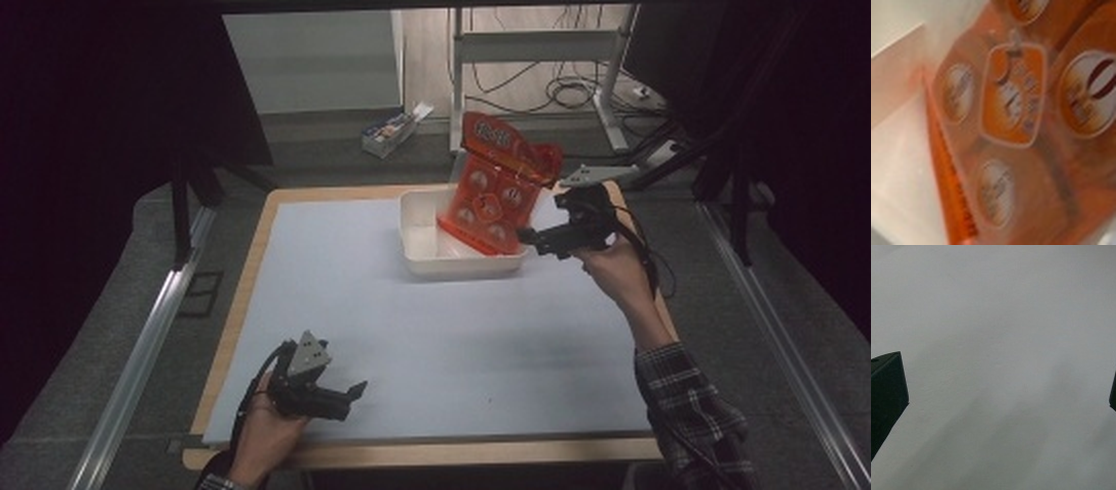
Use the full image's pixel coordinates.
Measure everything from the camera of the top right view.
**Question:** Order the surface at (1024,195) and the red packet at (1105,89) by distance to the camera: which is closest?
[A] the surface at (1024,195)
[B] the red packet at (1105,89)
**Answer:** [B]

**Question:** I need to know which is nearer the camera, the surface at (913,170) or the surface at (983,197).
[A] the surface at (913,170)
[B] the surface at (983,197)
**Answer:** [B]

**Question:** i need the depth for the surface at (960,181)
[A] 30.3cm
[B] 15.8cm
[C] 8.2cm
[D] 4.3cm
**Answer:** [A]

**Question:** Camera-to-surface at (1064,135) range?
[A] 41.7cm
[B] 22.6cm
**Answer:** [B]

**Question:** Are the camera and the surface at (925,193) more than 60cm apart?
[A] Yes
[B] No
**Answer:** [B]

**Question:** Please tell me the depth of the surface at (1064,121) as seen from the camera.
[A] 50.1cm
[B] 22.6cm
[C] 33.6cm
**Answer:** [B]

